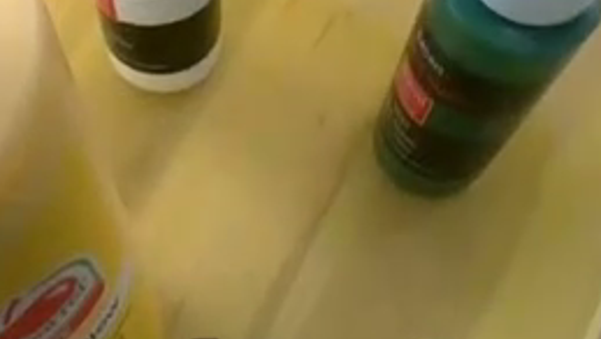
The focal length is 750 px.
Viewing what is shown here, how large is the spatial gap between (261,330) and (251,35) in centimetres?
9.2

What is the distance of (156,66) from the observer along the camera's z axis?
20.8 centimetres

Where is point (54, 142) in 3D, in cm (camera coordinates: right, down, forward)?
(-2.7, -0.3, 8.2)

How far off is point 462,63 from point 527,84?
0.015 metres

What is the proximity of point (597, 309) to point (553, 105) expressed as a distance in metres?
0.063

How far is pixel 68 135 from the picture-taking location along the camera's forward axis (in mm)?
87

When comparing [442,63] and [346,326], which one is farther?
[346,326]

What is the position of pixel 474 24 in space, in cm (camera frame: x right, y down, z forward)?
(3.3, -2.8, 15.2)

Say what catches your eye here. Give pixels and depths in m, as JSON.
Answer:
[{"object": "green bottle", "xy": [490, 45], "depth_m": 0.153}]

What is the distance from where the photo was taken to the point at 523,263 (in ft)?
0.696

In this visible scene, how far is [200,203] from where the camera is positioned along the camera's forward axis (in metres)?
0.212

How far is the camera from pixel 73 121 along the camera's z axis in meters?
0.090

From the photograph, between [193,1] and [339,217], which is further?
[339,217]

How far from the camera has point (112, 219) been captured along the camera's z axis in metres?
0.115

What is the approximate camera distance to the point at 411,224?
0.704 ft

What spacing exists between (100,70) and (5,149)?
160 millimetres

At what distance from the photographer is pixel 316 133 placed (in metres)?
0.224

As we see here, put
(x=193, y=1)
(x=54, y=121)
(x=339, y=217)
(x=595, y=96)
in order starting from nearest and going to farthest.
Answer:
(x=54, y=121) < (x=193, y=1) < (x=339, y=217) < (x=595, y=96)
